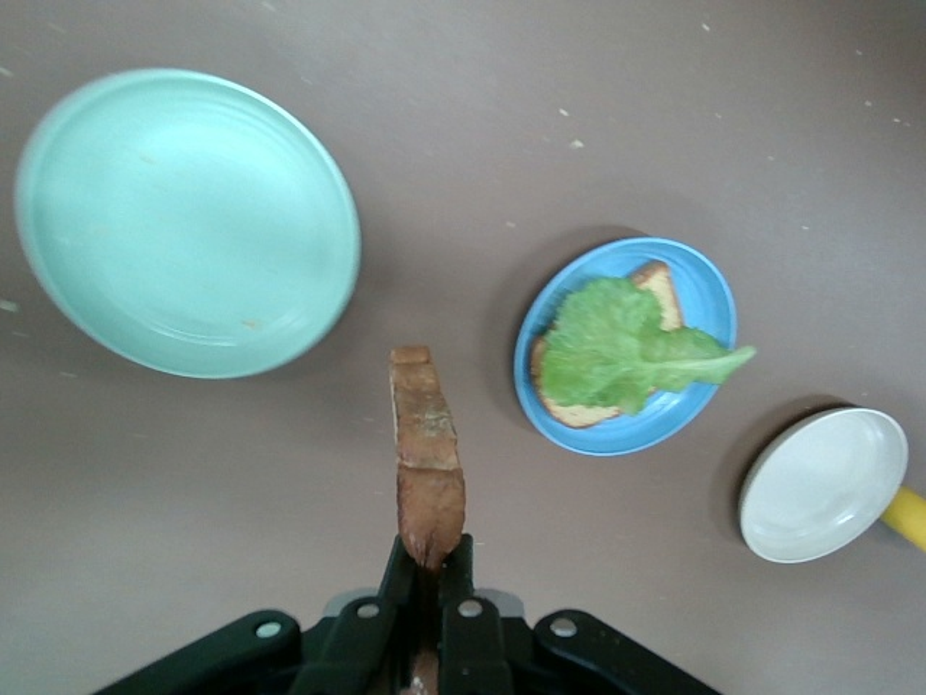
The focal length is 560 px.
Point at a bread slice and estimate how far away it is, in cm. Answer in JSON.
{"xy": [654, 278], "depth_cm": 45.3}
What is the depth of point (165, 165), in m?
0.359
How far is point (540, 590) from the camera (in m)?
0.600
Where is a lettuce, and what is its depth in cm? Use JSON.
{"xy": [609, 355], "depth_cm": 43.9}
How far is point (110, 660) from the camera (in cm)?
51.2
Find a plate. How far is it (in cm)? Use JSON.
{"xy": [188, 225], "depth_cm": 37.6}
